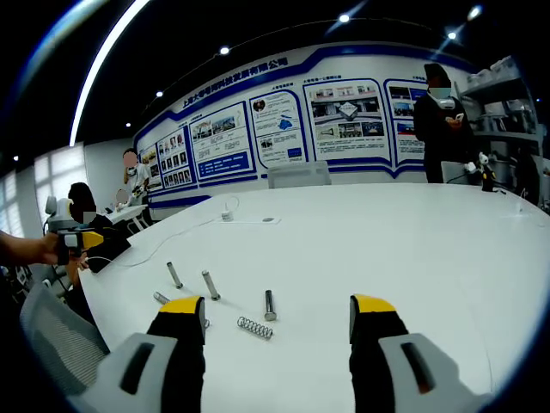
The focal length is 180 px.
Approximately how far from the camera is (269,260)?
1.256ft

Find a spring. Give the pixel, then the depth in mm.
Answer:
[253, 327], 214 mm

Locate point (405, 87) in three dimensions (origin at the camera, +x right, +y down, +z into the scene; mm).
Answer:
(1518, -1506, 1360)

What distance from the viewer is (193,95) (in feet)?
7.786

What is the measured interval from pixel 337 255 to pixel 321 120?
2020mm

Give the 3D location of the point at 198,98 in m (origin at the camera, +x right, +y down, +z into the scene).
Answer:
(-1.317, -1.910, 2.367)

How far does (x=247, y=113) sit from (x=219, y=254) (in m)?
2.330

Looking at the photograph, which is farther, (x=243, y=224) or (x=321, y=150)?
(x=321, y=150)

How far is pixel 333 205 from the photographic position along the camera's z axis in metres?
0.683

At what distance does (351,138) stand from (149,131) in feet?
13.403

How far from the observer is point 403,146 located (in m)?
1.659

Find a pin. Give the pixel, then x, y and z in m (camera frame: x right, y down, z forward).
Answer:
[269, 305], at (-0.013, 0.131, 0.237)

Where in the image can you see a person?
(438, 120)

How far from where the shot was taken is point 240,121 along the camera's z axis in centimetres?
229.1

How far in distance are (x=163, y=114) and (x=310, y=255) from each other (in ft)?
12.977

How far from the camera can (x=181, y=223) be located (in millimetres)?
768

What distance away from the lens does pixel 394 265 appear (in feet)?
0.918

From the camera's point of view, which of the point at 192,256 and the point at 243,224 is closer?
the point at 192,256

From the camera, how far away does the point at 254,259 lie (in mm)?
395

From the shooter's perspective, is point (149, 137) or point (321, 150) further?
point (149, 137)
